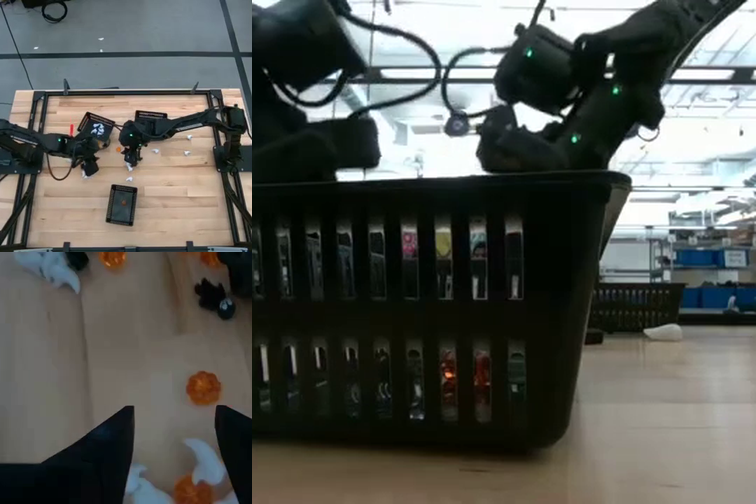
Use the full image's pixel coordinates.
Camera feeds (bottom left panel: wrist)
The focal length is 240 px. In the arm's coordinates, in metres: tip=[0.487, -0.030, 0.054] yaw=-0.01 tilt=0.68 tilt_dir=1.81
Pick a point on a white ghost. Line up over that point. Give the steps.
White ghost: pixel (205, 459)
Going straight down, the gripper lands at: (184, 423)
Error right in the picture: about 0.012 m
Error up in the picture: about -0.022 m
Picture right, in the arm's axes = (cos(yaw), sin(yaw)) = (cos(-0.01), sin(-0.01)) = (1.000, -0.010)
Picture up, in the arm's axes = (-sin(yaw), cos(yaw)) = (0.010, 1.000)
Move = error right * picture right + error up * picture up = 0.012 * (1.000, -0.010) + (-0.022) * (0.010, 1.000) = (0.012, -0.022) m
Goal = tip + move = (0.487, -0.030) + (0.012, -0.022) = (0.499, -0.052) m
Length of the move = sqrt(0.012^2 + (-0.022)^2) = 0.025 m
Lined up already (within 0.02 m)? 0.025 >= 0.02, so no
